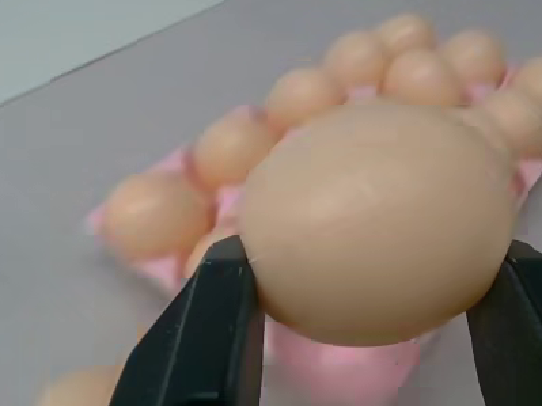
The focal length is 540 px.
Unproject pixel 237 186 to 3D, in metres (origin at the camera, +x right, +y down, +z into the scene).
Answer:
(-0.013, -0.006, 0.216)

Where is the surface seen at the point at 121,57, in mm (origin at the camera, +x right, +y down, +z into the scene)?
(-99, -97, 366)

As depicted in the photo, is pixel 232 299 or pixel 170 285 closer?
pixel 232 299

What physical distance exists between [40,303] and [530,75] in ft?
0.82

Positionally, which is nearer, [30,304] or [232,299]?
[232,299]

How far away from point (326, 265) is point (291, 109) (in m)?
0.18

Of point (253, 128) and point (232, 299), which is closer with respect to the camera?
point (232, 299)

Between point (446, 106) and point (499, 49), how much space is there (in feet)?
0.21

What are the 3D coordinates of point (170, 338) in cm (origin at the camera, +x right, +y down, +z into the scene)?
(-1.3, 1.8, 7.1)

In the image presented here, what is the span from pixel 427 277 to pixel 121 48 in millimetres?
348

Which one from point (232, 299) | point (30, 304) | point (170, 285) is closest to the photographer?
point (232, 299)

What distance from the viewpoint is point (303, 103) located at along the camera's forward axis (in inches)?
9.58

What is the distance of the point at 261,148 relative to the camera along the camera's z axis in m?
0.22

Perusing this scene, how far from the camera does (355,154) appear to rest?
0.262 ft

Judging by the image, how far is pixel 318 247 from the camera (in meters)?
0.08

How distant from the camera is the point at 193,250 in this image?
0.612 feet

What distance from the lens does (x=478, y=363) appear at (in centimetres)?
8.7

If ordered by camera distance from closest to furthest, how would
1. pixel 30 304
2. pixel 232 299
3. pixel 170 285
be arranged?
pixel 232 299
pixel 170 285
pixel 30 304

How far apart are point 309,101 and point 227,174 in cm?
5.6

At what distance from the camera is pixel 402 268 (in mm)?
75

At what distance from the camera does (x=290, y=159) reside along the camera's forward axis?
0.09 meters

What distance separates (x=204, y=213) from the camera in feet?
0.68

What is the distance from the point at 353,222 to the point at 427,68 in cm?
20.1
